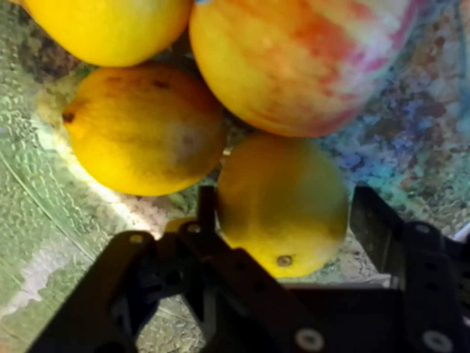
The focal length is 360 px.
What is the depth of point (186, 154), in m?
0.139
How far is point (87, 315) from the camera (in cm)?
8.3
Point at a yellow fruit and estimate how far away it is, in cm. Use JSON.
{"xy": [111, 30], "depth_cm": 11.3}
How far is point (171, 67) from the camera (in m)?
0.144
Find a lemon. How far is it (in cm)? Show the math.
Pixel: (283, 208)
Edge pixels: (216, 199), (349, 214)
Size in pixels = sqrt((349 - 216)**2 + (214 - 199)**2) = 134 px
True size ~ 5.3 cm
Depth = focal length * true size / size in pixels = 360 * 5.3 / 134 = 14.2 cm
